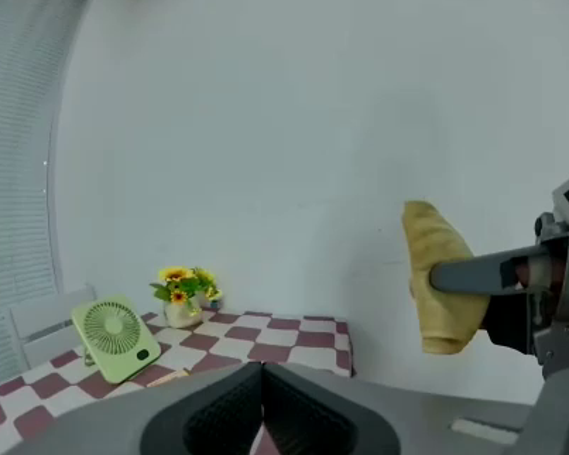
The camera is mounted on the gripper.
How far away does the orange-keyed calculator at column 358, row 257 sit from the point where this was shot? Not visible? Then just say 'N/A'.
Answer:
N/A
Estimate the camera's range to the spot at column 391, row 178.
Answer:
about 51.7 cm
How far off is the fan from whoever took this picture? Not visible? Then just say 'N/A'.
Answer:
about 28.2 cm
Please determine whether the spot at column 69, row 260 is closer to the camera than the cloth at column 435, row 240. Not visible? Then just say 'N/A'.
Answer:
no
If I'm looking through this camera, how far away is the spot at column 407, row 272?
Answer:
about 50.3 cm
